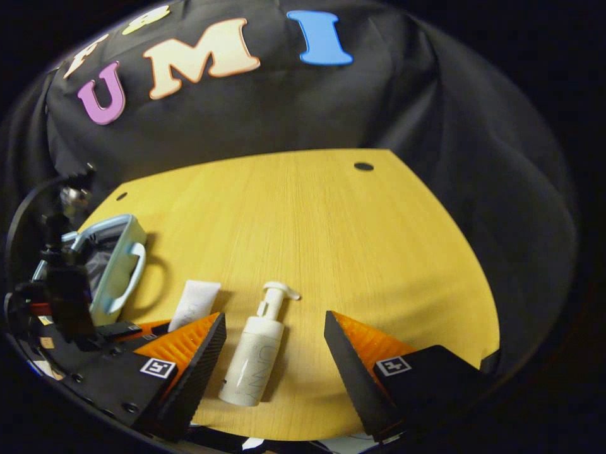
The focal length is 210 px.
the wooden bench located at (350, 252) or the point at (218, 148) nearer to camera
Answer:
the wooden bench located at (350, 252)
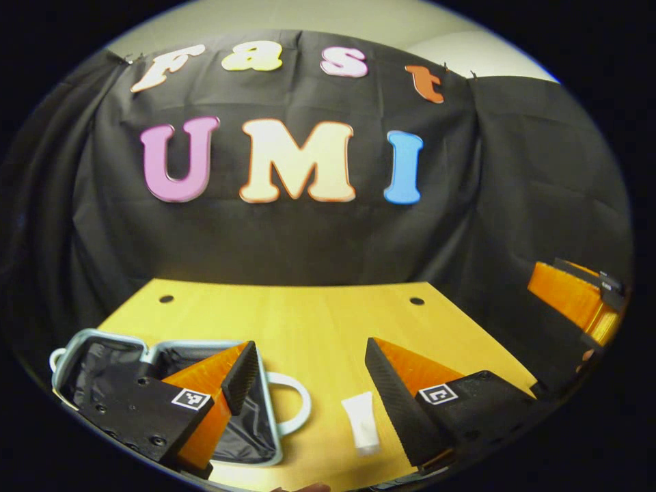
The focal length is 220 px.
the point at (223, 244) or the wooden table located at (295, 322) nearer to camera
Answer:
the wooden table located at (295, 322)
